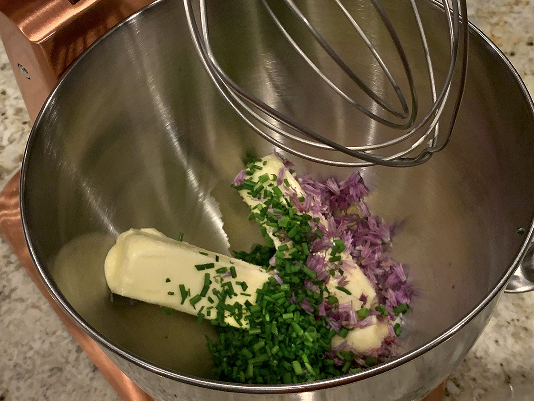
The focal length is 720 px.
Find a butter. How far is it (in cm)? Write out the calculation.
Location: (174, 265)
Edges: (106, 259), (259, 288)
Apparent size = √((259 - 106)² + (288 - 259)²) = 156 px
True size ≈ 9.3 cm
Distance = focal length × true size / apparent size = 720 × 9.3 / 156 = 42.9 cm
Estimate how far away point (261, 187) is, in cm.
47.8
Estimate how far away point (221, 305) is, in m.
0.432
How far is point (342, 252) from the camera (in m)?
0.463
